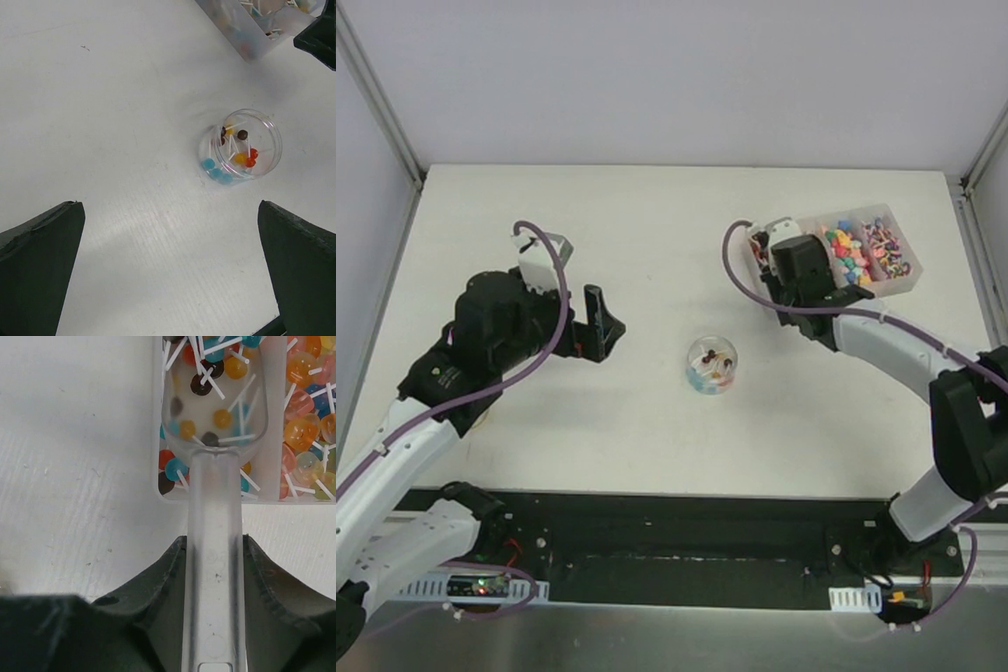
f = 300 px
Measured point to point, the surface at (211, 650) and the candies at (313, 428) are 163 mm apart.
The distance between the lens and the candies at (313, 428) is 197 mm.
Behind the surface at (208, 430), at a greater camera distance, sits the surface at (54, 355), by 36 mm.
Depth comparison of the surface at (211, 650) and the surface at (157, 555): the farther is the surface at (157, 555).
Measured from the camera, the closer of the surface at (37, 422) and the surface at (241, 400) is the surface at (241, 400).
